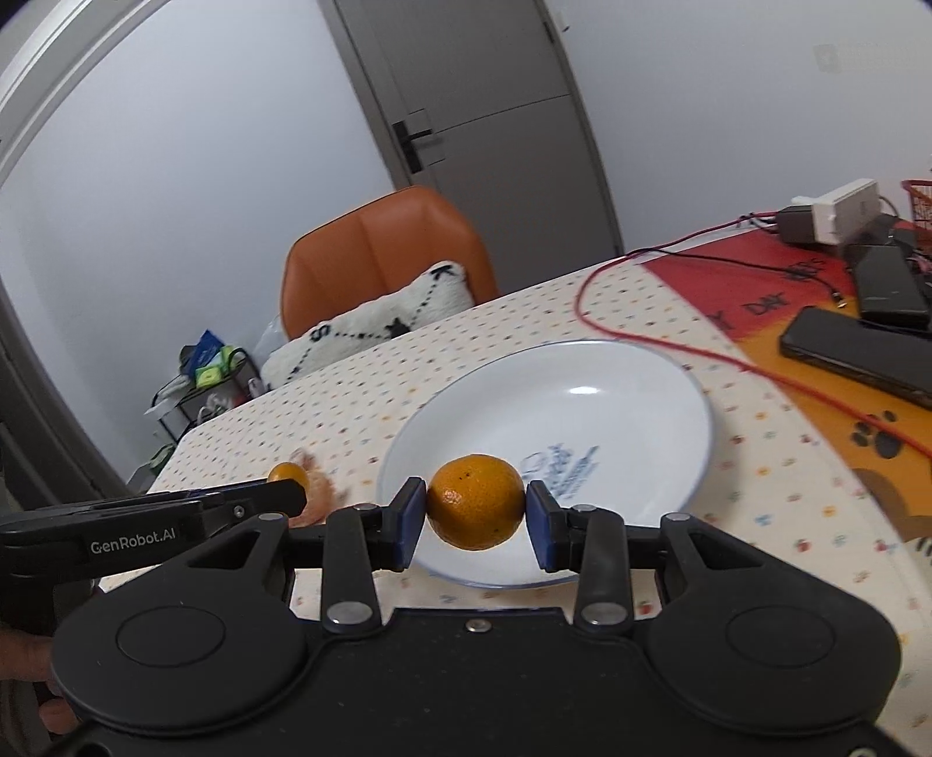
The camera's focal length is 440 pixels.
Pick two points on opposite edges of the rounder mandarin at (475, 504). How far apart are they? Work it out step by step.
Real size ≈ 3.0 cm
Edges: (475, 454), (475, 551)
Size in pixels = 551 - 454 = 97 px
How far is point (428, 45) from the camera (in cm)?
138.2
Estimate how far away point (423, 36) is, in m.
1.358
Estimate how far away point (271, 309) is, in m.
1.896
